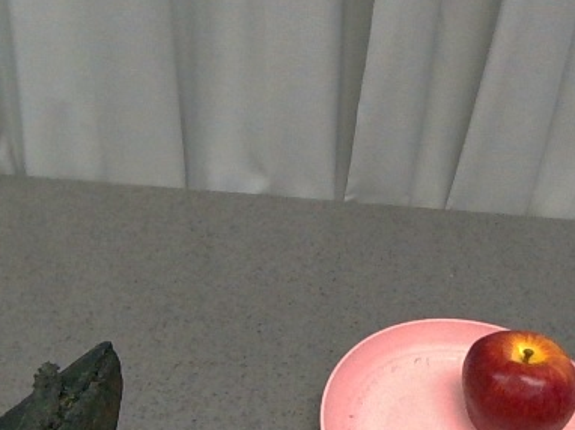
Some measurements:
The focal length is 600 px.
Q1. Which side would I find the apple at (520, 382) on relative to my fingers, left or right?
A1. right

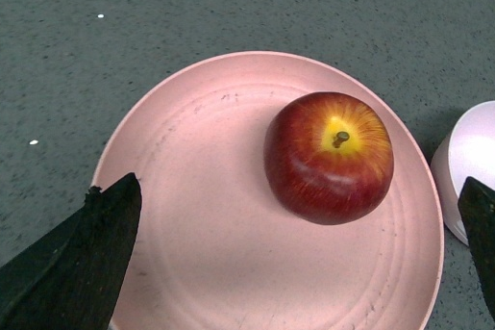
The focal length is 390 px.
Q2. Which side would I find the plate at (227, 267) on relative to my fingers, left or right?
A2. left

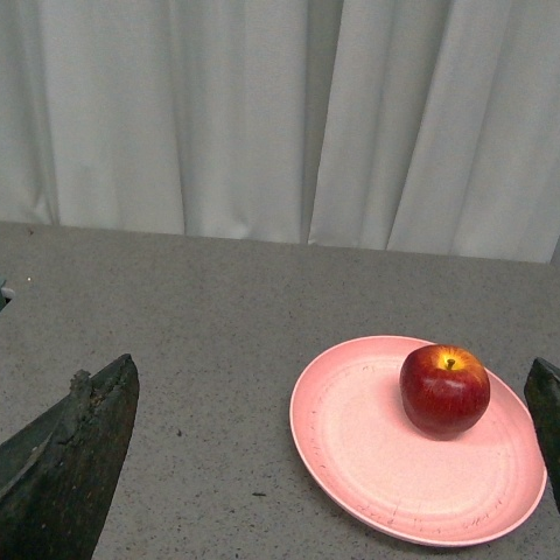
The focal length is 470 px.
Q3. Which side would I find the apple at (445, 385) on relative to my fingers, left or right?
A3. right

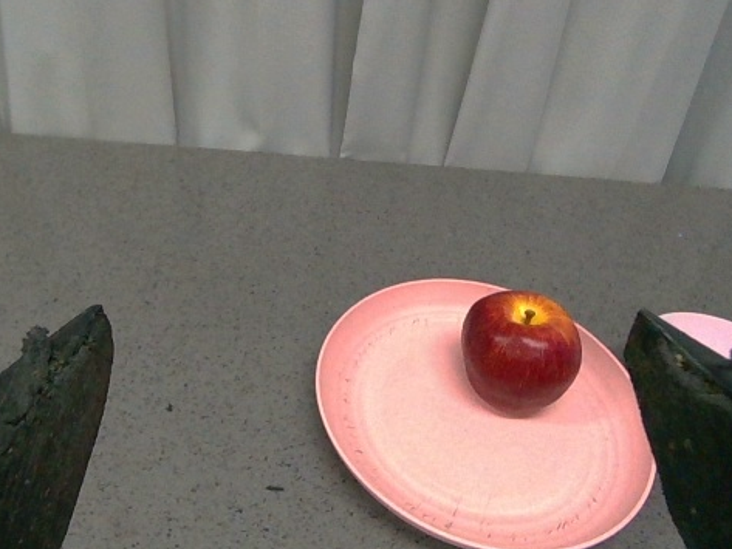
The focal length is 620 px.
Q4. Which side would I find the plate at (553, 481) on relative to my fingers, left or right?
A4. right

